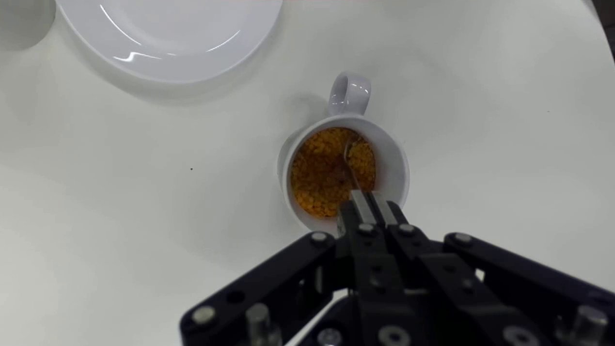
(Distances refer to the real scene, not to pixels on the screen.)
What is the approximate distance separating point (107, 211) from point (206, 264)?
0.102m

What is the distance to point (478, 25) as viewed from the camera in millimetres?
327

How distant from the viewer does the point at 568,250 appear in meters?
0.369

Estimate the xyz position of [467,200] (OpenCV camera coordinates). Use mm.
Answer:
(166, 29, 347)

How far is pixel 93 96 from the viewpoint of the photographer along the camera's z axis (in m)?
0.288

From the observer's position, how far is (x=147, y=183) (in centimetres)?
30.2

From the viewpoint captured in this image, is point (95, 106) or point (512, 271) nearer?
point (512, 271)

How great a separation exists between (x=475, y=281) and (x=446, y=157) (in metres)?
0.269

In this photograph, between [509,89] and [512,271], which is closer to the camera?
[512,271]

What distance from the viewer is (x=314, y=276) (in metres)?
0.109

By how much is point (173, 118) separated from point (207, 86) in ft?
0.140

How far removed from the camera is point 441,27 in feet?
1.058

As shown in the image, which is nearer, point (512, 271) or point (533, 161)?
point (512, 271)

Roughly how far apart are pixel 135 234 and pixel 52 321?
4.40 inches

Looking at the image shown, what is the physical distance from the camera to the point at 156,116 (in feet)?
0.975

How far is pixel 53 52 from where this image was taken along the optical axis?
0.920 feet

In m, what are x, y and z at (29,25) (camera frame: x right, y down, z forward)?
(-0.222, -0.117, 0.261)
